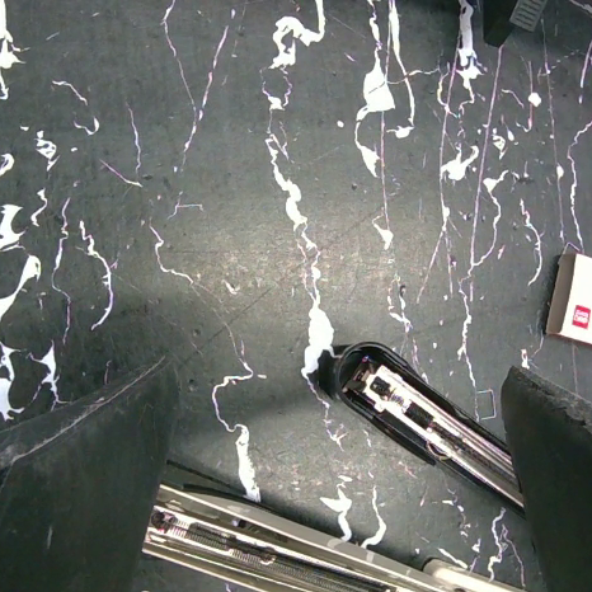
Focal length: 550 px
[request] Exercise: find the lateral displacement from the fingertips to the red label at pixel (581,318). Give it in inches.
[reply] 4.4 inches right
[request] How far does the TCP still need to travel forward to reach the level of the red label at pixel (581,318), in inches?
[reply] 3.1 inches
